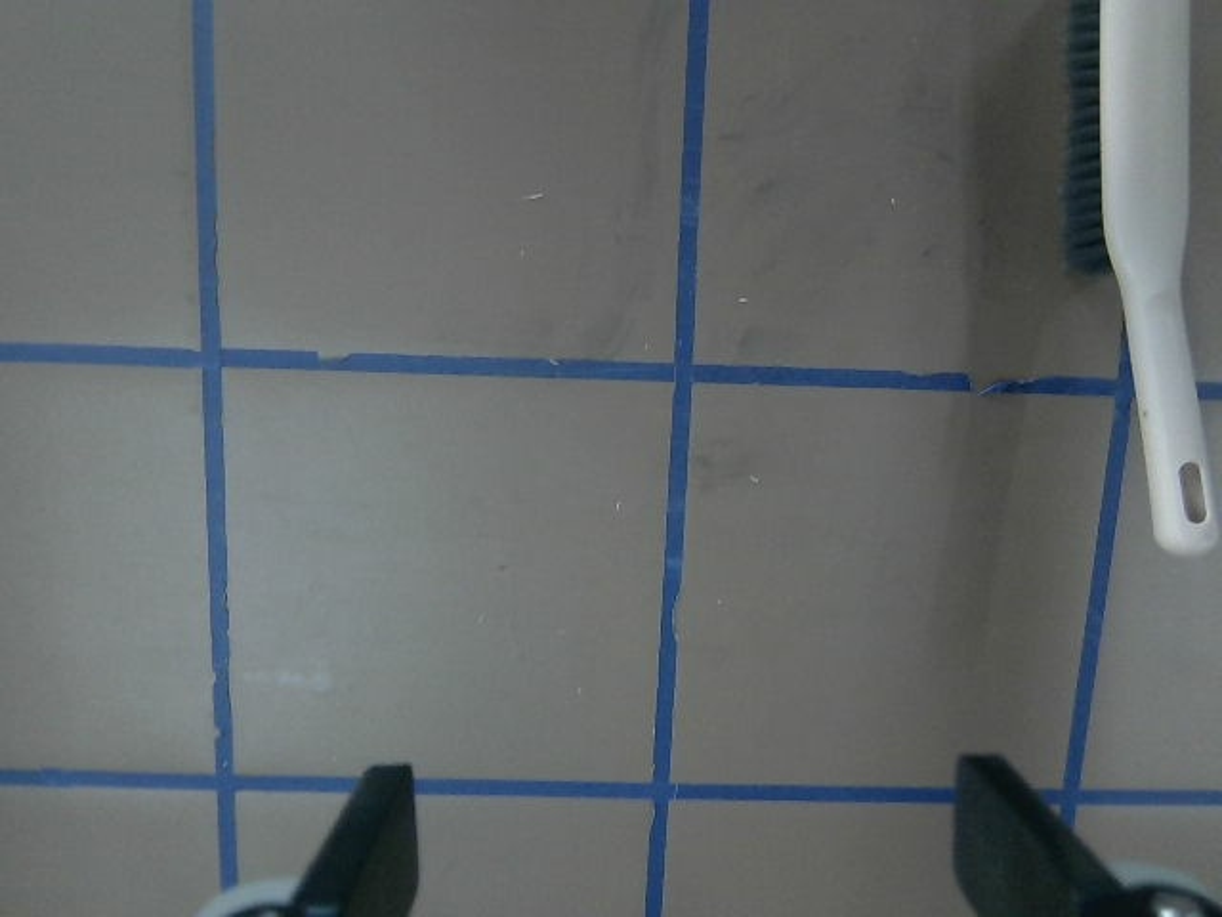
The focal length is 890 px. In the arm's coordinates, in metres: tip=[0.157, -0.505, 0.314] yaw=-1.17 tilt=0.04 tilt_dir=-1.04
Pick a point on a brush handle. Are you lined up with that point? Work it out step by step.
Brush handle: pixel (1142, 33)
Where the gripper would land: (619, 511)
Offset right in the picture ≈ 0.237 m
Offset up in the picture ≈ 0.218 m
Picture right, in the arm's axes = (cos(yaw), sin(yaw)) = (cos(-1.17), sin(-1.17)) = (0.390, -0.921)
Picture up, in the arm's axes = (-sin(yaw), cos(yaw)) = (0.921, 0.390)
Move = offset right × picture right + offset up × picture up = 0.237 × (0.390, -0.921) + 0.218 × (0.921, 0.390) = (0.293, -0.133) m
New position = tip + move = (0.157, -0.505) + (0.293, -0.133) = (0.450, -0.638) m
Distance to move = √(0.293² + (-0.133)²) = 0.322 m
Lined up (within 0.02 m)? 0.322 ≥ 0.02, so no
